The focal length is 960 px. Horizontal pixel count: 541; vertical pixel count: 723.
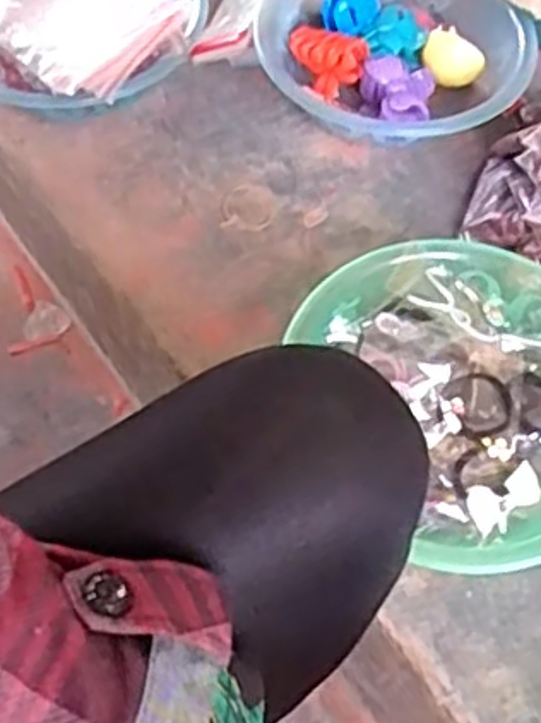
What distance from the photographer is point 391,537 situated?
45.2cm

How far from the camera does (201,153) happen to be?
2.741 feet

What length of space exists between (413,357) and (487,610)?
6.80 inches

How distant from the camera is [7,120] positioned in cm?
86.3

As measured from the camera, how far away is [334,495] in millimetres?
425

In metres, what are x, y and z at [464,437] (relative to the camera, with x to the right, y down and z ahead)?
(0.126, 0.049, 0.630)

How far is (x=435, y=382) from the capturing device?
64.8cm

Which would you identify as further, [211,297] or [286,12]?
[286,12]

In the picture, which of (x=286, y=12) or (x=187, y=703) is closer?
(x=187, y=703)

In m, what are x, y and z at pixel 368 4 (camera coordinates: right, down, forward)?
(0.089, -0.321, 0.846)

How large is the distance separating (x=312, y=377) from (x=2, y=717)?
0.632ft

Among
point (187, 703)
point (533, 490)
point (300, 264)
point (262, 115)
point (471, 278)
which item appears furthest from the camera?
point (262, 115)

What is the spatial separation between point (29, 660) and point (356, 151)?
591 mm

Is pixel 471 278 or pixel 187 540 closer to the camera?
pixel 187 540

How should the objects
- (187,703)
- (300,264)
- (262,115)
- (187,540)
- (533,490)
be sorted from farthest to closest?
(262,115) > (300,264) > (533,490) > (187,540) > (187,703)

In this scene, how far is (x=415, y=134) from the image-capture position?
0.776 metres

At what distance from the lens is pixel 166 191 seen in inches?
31.97

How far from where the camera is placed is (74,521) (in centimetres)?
42.7

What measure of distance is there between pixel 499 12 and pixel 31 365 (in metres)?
0.555

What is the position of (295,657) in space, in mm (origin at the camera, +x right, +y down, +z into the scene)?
(12, 139, 469)

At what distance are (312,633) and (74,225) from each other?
45.9cm

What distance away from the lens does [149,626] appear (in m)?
0.364

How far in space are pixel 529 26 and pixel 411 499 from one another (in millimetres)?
519
